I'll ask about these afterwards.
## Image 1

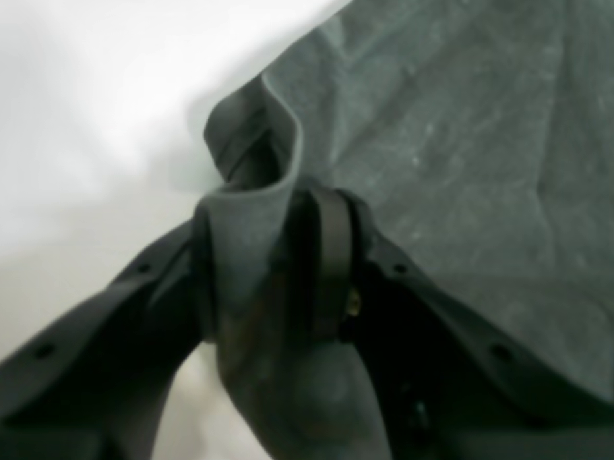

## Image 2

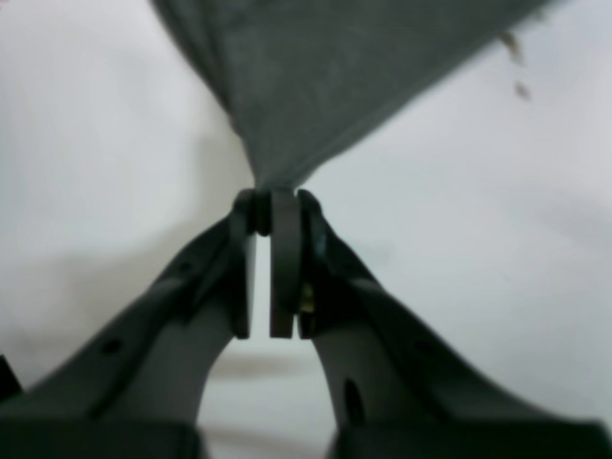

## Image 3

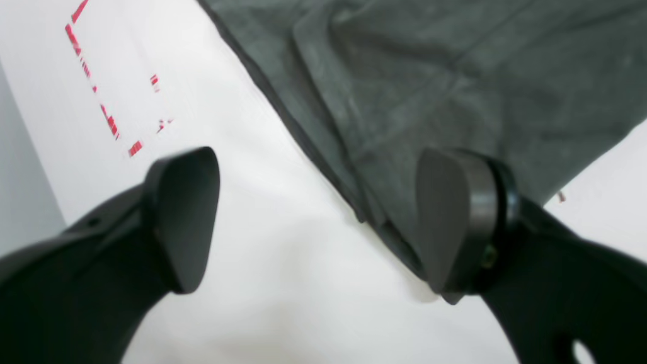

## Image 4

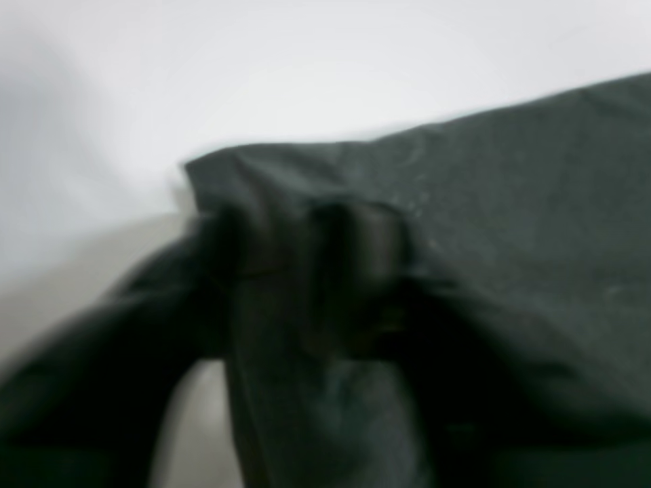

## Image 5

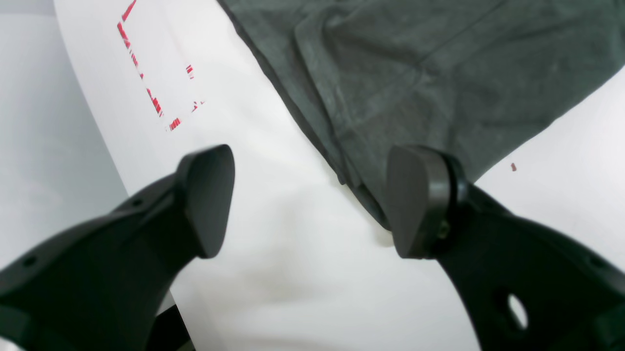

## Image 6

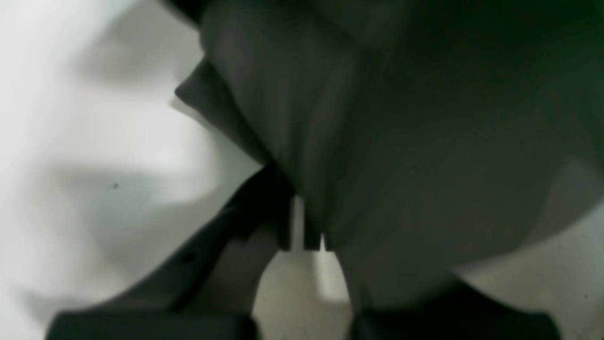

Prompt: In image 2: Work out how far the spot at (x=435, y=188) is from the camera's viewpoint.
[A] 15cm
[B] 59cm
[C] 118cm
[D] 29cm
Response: A

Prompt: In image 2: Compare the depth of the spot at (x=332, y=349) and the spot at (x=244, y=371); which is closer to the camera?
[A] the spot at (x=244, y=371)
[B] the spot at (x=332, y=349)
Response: B

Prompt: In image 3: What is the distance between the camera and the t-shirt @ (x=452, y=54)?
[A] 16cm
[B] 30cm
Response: A

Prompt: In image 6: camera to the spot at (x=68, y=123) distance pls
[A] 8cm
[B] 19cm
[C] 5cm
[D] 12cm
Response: D

